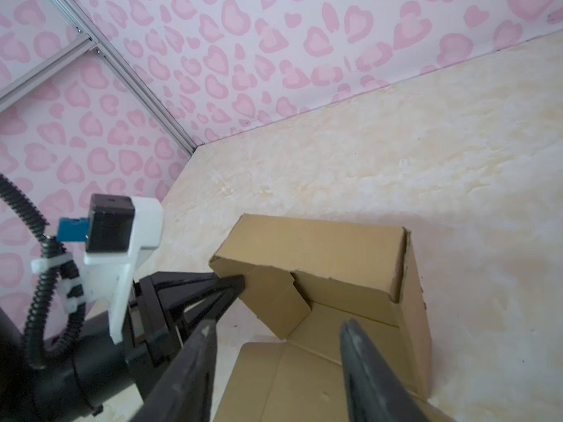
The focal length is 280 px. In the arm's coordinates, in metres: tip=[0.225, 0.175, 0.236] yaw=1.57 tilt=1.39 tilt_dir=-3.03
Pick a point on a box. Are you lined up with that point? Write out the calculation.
Box: at (326, 273)
Spot straight below the gripper: below the picture
Gap right in the picture ≈ -0.003 m
Gap up in the picture ≈ 0.064 m
Picture right, in the arm's axes = (cos(yaw), sin(yaw)) = (cos(1.57), sin(1.57)) = (0.001, 1.000)
Picture up, in the arm's axes = (-sin(yaw), cos(yaw)) = (-1.000, 0.001)
Move = gap right * picture right + gap up * picture up = -0.003 * (0.001, 1.000) + 0.064 * (-1.000, 0.001) = (-0.064, -0.003) m
New position = tip + move = (0.225, 0.175) + (-0.064, -0.003) = (0.161, 0.172) m
Distance to move = sqrt((-0.064)^2 + (-0.003)^2) = 0.064 m
Lined up (within 0.02 m)? 0.064 >= 0.02, so no
